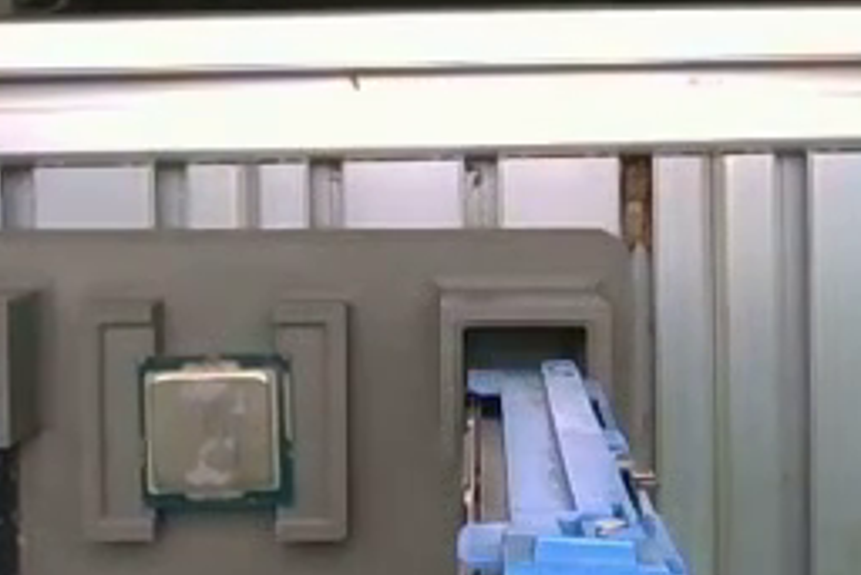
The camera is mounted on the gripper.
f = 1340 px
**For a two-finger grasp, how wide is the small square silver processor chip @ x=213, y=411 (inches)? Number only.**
1.4

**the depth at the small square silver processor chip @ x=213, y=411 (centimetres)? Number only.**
32.0

